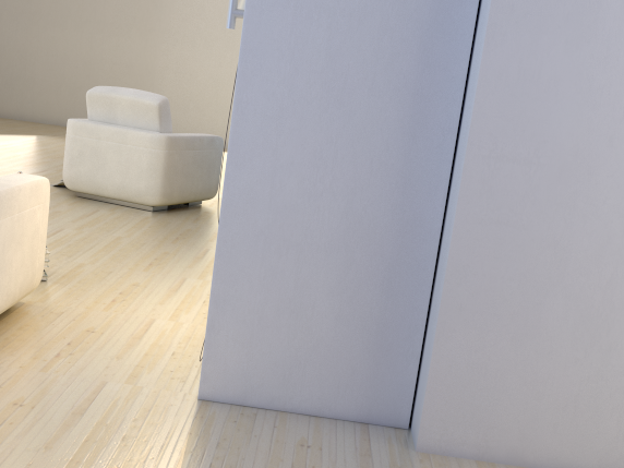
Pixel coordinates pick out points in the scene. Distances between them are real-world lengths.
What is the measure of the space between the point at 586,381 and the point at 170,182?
4.52 meters

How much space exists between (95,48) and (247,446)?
11294 millimetres

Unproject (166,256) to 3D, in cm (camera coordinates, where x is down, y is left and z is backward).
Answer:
(13, 84, -553)

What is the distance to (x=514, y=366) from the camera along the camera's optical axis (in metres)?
3.00

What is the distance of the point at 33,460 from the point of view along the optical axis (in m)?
2.58

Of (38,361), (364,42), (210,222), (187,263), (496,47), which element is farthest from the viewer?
(210,222)

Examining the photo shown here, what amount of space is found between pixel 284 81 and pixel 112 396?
1166 mm

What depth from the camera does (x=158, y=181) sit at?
22.8ft

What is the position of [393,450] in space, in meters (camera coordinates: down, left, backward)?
(0.68, -0.26, -3.03)

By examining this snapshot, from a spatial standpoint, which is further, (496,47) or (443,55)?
(443,55)

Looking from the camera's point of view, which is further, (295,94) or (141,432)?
(295,94)

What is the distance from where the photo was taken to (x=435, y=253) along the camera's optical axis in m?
3.14

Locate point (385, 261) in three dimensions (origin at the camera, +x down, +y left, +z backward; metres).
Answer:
(0.09, -0.24, -3.15)

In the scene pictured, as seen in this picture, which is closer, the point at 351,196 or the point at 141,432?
the point at 141,432

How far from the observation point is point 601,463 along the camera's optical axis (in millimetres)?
3036

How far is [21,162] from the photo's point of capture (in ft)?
29.3

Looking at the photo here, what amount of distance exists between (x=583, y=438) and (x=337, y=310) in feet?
2.85

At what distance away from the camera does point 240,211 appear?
3137mm

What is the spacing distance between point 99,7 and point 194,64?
59.3 inches

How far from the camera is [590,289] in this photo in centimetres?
295

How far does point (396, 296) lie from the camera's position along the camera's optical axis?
125 inches

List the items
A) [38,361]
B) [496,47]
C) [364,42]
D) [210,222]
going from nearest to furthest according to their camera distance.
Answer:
[496,47] → [364,42] → [38,361] → [210,222]

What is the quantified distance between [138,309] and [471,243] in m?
1.87
